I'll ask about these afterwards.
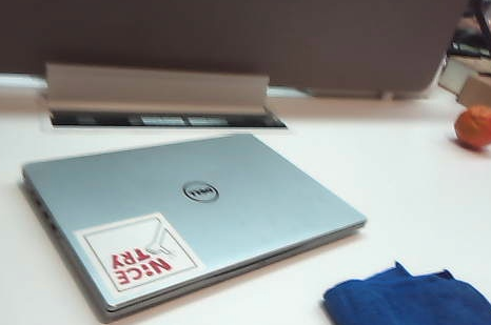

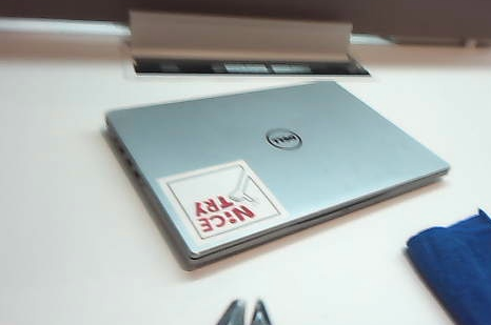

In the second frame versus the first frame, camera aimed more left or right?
Left

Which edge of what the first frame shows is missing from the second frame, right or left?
Right

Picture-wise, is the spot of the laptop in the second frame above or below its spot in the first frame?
Above

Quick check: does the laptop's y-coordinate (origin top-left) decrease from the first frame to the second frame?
Yes

